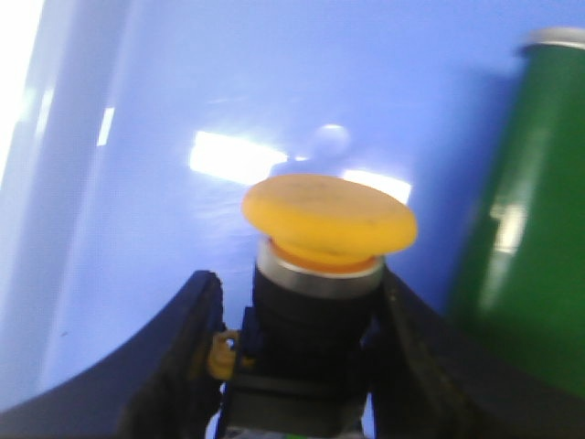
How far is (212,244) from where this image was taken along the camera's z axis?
0.221 meters

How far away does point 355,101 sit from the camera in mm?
214

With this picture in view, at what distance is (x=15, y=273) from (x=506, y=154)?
20.7cm

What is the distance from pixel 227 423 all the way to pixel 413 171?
0.147 m

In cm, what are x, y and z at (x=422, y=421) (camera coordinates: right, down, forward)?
(2.2, 3.7, 7.6)

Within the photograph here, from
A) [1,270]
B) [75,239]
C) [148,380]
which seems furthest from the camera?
[75,239]

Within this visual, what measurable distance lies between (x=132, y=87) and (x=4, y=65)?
64mm

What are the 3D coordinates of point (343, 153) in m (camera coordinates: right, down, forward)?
(0.024, -0.022, 0.216)

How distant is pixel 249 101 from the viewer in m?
0.217

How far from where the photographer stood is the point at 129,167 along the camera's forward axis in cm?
22.1

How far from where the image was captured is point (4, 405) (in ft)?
0.697

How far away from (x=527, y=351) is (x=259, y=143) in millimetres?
140

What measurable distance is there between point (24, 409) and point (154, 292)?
0.163 m

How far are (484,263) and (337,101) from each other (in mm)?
103

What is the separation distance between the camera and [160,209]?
0.727 ft

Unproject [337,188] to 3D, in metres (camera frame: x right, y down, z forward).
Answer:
(0.012, -0.003, 0.123)

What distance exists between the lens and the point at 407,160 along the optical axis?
0.212 meters

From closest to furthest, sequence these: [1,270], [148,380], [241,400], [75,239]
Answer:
[148,380], [241,400], [1,270], [75,239]

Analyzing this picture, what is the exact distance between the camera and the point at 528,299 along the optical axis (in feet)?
0.488

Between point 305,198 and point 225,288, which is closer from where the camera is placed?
point 305,198

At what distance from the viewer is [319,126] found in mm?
216

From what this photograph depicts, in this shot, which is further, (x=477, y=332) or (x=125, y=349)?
(x=477, y=332)

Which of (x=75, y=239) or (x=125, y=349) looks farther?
(x=75, y=239)
